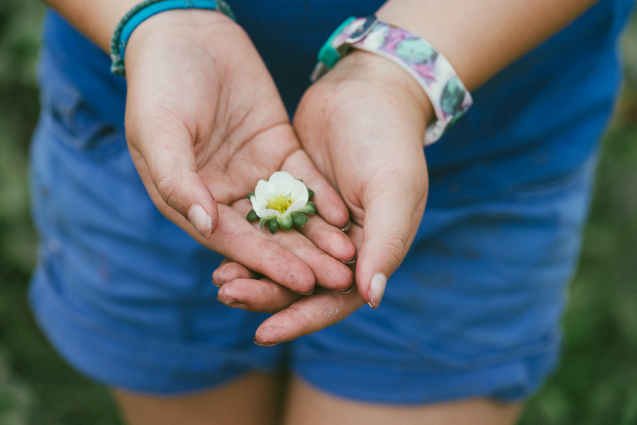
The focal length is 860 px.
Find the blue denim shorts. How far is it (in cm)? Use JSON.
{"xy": [366, 355], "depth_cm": 55.5}
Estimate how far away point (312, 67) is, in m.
0.525
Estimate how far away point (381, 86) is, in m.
0.468
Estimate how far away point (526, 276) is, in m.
0.552
